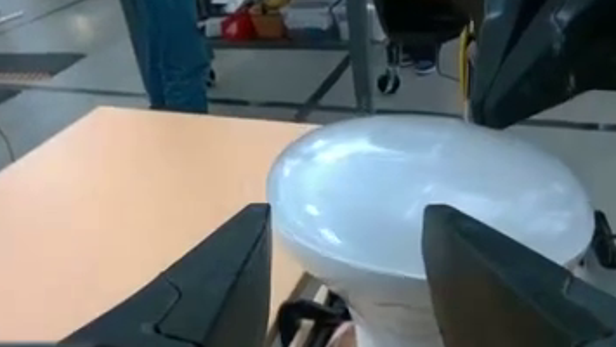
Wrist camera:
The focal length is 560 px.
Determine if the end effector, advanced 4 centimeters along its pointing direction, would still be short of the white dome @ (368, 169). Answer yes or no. Yes.
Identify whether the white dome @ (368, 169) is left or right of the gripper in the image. Right.
